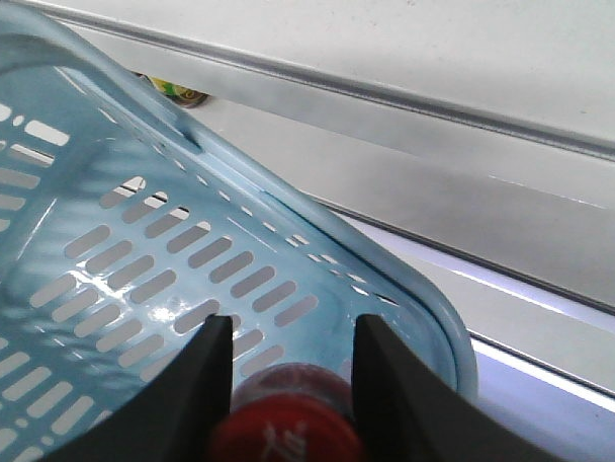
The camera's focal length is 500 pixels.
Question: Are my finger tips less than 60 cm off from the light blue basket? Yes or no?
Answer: Yes

